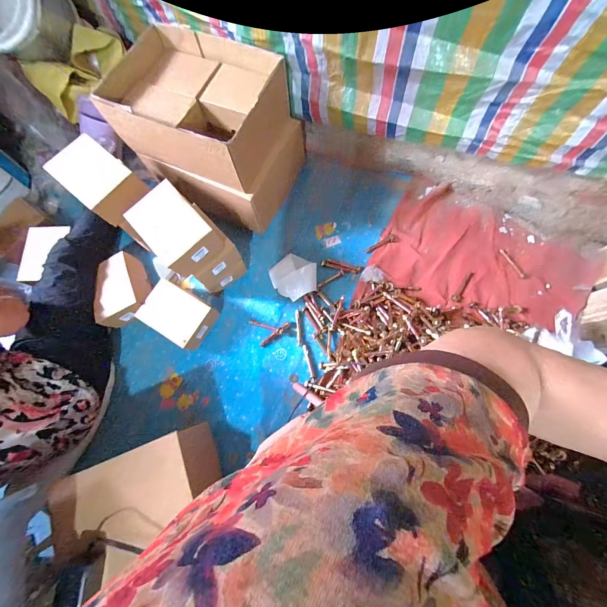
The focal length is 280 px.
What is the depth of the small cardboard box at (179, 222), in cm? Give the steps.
Opposite edges: (144, 196), (207, 262)
True span ≈ 22.3 cm
Apparent span = √((207 − 144)² + (262 − 196)²) = 91 px
Depth = focal length × true span ÷ apparent span = 280 × 22.3 ÷ 91 = 68.6 cm
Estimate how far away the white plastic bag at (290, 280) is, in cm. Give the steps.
Opposite edges: (268, 275), (317, 275)
True span ≈ 15.3 cm
Apparent span = 317 − 268 = 49 px
Depth = focal length × true span ÷ apparent span = 280 × 15.3 ÷ 49 = 87.4 cm
